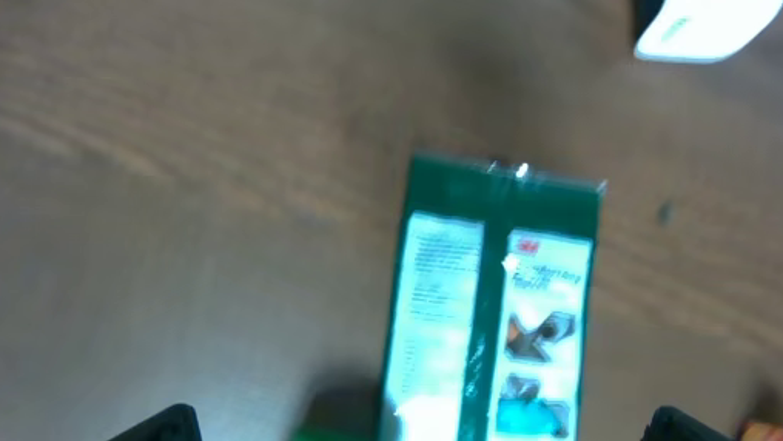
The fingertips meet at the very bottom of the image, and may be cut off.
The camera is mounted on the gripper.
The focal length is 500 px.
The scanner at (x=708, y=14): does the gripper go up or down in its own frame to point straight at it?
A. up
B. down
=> A
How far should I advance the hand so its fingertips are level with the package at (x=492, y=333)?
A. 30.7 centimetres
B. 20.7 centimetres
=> B
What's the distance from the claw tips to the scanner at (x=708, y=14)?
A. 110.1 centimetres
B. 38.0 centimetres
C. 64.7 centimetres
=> B
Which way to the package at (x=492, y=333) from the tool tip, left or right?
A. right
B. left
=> A
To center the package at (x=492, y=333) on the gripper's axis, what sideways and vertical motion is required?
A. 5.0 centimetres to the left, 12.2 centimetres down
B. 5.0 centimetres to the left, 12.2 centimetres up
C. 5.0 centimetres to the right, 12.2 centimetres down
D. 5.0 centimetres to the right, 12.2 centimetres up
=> C
